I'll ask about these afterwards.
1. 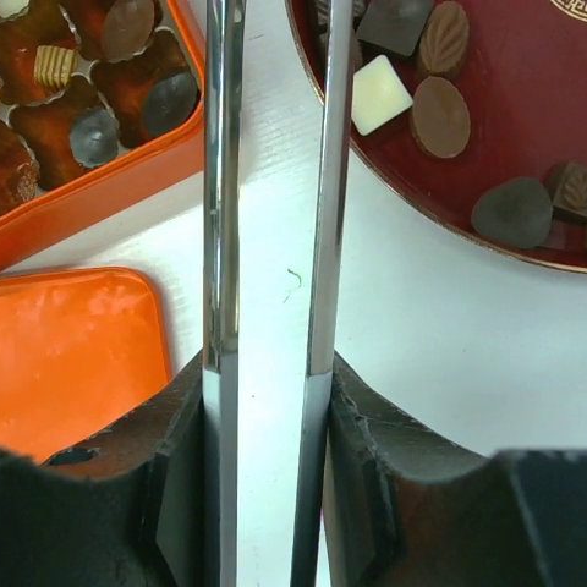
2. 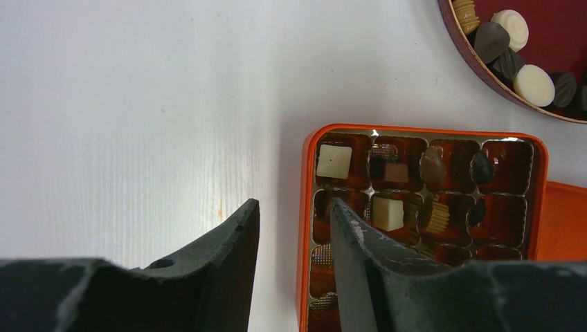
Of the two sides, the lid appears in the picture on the right.
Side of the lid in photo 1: left.
